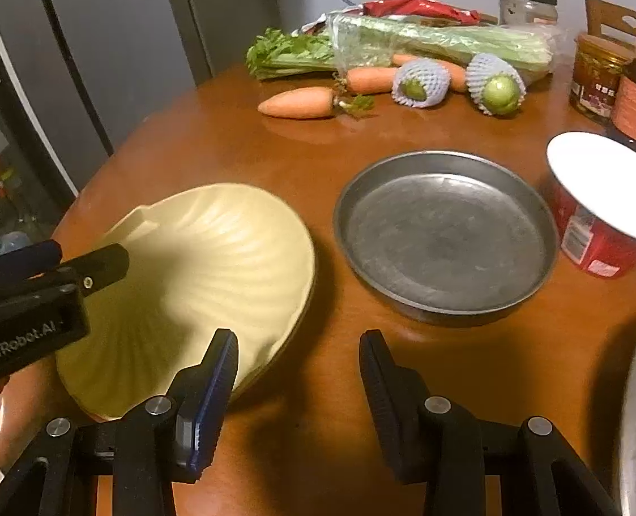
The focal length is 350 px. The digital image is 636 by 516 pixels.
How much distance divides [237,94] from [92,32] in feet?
2.388

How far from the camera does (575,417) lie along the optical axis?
0.123 meters

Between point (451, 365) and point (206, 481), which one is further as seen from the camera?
point (451, 365)

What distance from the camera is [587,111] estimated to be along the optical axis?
11.80 inches

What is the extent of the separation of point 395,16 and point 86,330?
0.477 metres

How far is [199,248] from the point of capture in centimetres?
20.6

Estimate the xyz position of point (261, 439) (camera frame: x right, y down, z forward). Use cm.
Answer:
(-2.5, 8.4, 14.5)

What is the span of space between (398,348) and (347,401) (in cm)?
3.7

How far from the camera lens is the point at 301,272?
6.55 inches

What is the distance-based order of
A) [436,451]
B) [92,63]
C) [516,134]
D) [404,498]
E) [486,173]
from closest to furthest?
[436,451]
[404,498]
[486,173]
[516,134]
[92,63]

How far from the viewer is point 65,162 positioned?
119.9 cm

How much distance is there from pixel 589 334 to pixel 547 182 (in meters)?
0.138

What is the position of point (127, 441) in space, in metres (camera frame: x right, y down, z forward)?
(-0.041, 0.040, 0.060)

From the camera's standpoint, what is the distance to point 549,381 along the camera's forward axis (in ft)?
0.458

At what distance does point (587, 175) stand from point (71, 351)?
1.099ft

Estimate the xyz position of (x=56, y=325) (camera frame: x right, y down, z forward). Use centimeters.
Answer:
(-8.7, 2.4, 9.2)

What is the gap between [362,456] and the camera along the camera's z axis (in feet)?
0.442

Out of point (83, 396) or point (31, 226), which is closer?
point (83, 396)

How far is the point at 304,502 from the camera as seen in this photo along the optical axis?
4.85 inches

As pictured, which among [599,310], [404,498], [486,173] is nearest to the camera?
[404,498]

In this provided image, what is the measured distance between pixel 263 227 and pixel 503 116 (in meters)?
0.285

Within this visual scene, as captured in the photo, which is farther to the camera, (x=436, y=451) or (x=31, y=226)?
(x=31, y=226)

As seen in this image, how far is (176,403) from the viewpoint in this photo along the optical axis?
76 millimetres
